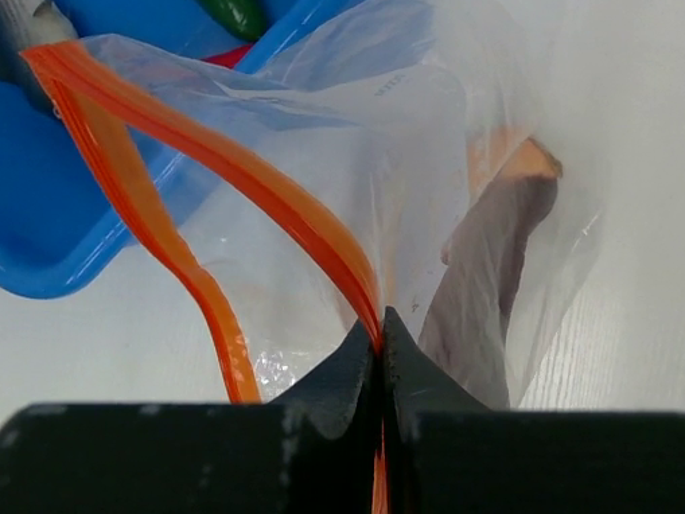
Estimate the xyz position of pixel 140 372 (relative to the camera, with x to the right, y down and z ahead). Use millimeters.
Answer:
(-155, 88, 412)

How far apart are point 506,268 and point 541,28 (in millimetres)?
168

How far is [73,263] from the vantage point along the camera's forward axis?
0.923ft

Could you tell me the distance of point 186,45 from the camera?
1.310 ft

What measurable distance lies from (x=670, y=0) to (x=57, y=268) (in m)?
0.42

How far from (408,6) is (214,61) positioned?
0.14m

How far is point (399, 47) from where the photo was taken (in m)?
0.37

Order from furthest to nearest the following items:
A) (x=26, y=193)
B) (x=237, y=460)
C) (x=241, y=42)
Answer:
(x=241, y=42)
(x=26, y=193)
(x=237, y=460)

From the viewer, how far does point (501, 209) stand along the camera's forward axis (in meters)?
0.36

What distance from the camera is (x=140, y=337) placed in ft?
1.35

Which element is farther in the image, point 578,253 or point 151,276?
point 151,276

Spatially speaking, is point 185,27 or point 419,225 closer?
point 419,225

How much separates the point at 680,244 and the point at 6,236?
41.2 cm

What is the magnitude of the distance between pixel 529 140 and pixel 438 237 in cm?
9.4

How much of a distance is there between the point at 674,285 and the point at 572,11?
0.20 m

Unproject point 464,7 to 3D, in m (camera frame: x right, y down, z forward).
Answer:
(0.086, -0.176, 0.366)

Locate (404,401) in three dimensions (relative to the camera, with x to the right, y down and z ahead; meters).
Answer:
(0.010, 0.023, 0.085)

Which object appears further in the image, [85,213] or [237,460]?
[85,213]

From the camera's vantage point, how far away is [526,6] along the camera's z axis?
0.36 metres

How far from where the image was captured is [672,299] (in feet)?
1.11

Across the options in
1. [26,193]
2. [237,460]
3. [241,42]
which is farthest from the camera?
[241,42]

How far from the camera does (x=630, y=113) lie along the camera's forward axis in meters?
0.34

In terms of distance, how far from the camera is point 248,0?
367mm
